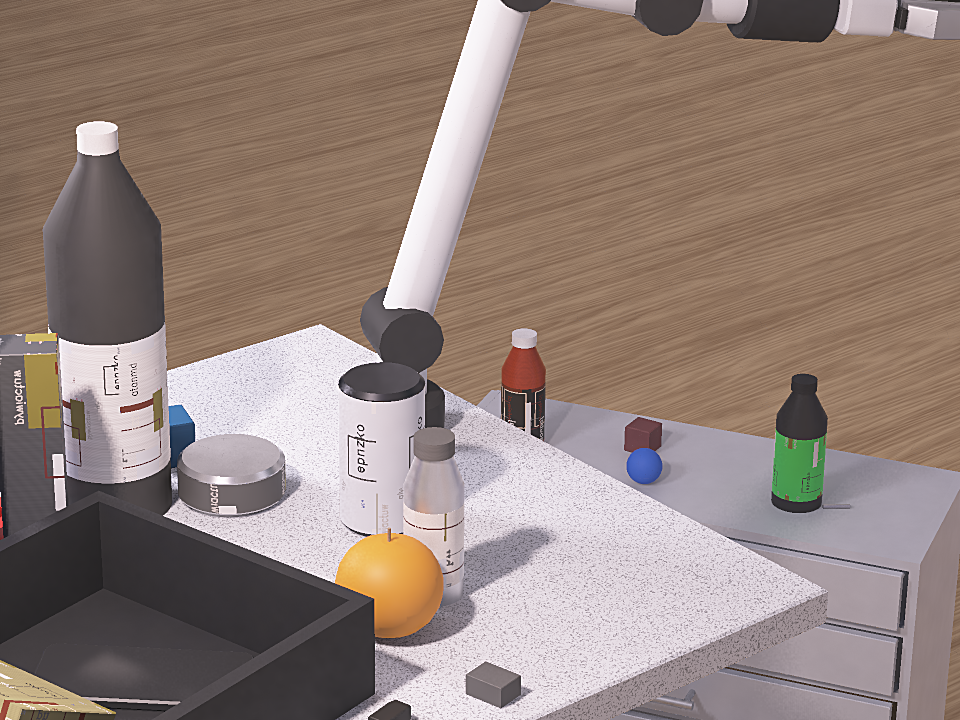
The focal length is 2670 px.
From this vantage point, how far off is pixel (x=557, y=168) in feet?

17.9

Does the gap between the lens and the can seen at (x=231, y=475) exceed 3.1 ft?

yes

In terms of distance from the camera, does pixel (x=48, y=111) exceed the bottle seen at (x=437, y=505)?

yes

